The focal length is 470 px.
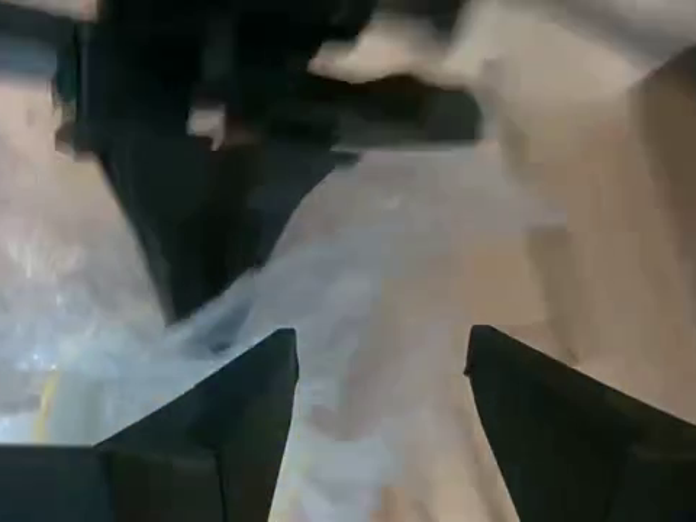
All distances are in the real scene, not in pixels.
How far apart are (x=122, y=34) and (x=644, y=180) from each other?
12.43 inches

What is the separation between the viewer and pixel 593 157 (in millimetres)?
307

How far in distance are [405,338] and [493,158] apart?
12.6 cm

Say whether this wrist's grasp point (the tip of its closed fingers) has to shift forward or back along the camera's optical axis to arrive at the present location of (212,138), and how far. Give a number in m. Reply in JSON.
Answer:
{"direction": "forward", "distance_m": 0.029}

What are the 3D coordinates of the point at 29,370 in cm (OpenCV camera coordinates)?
(-16.9, 5.8, 24.2)

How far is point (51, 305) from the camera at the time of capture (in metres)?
0.247

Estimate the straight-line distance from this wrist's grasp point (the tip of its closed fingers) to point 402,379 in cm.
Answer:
17.3

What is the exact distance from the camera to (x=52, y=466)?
1.31 inches

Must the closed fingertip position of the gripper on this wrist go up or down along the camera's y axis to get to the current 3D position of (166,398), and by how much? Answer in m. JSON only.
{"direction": "down", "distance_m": 0.056}

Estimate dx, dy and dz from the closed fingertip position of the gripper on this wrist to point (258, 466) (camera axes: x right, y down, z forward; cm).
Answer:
(-2.2, 1.3, -3.6)

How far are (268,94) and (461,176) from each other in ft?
0.586

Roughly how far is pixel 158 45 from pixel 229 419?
0.343 feet

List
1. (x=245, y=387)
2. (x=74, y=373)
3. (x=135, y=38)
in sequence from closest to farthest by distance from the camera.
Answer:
1. (x=245, y=387)
2. (x=135, y=38)
3. (x=74, y=373)

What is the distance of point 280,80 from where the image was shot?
14.3 centimetres

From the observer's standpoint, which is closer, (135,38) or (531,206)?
(135,38)

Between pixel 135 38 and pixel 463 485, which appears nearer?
pixel 135 38

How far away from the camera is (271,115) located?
14.2 centimetres

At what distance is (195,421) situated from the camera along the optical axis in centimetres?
6.2

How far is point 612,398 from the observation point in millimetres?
71

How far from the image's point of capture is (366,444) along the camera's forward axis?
0.266 meters

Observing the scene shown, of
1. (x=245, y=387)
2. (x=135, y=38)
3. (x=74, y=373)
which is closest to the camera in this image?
(x=245, y=387)

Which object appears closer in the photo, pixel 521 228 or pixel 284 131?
pixel 284 131

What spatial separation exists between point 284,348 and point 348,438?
0.194 m

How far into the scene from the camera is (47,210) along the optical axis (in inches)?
9.89

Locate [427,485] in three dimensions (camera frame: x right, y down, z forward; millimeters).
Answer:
(45, 128, 268)

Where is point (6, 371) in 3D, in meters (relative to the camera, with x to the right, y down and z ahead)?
(-0.180, 0.058, 0.240)
